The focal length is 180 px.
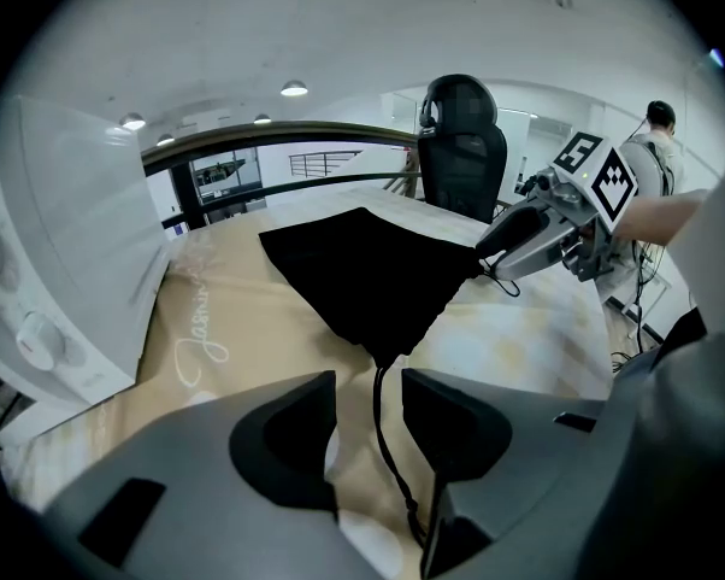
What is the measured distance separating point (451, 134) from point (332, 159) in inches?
192.90

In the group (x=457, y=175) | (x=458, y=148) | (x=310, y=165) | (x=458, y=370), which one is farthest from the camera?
(x=310, y=165)

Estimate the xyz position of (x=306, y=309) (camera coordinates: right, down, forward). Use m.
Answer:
(-0.057, 0.020, 0.181)

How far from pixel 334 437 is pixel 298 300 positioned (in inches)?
5.25

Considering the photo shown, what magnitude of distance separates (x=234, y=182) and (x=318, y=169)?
295.5 centimetres

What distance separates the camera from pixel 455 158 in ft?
1.42

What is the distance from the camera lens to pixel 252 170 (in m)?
4.88

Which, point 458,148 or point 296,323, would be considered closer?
point 296,323

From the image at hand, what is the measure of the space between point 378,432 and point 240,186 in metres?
7.28

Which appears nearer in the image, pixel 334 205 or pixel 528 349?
pixel 528 349

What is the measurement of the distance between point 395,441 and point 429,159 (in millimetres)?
820

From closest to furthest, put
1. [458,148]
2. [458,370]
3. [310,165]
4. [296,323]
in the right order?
[458,370]
[296,323]
[458,148]
[310,165]

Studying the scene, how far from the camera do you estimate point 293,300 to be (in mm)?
190

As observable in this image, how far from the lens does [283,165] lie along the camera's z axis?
520.9 cm

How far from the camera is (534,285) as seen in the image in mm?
212

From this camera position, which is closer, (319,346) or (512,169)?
(319,346)

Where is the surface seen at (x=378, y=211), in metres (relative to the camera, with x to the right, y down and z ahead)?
(0.041, -0.198, 0.436)

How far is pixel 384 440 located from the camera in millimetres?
96

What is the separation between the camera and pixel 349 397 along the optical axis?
11.8 cm

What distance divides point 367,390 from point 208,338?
15.9cm

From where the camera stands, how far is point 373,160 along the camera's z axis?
231.8 centimetres

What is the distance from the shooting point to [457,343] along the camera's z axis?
0.493 ft

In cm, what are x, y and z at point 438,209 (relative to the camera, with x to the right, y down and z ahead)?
(22.5, -23.8, 48.5)
